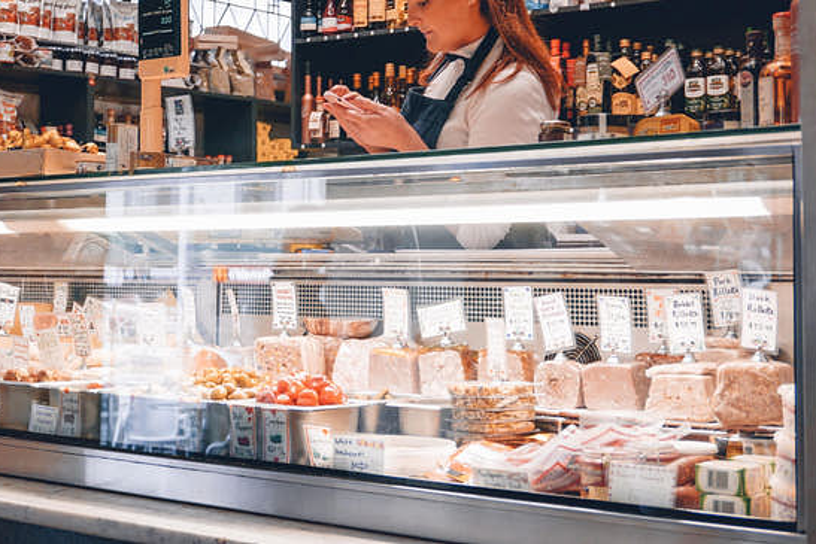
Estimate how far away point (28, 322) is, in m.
2.541
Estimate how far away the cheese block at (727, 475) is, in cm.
142.0
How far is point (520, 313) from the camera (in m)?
2.104
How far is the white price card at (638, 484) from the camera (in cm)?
145.4
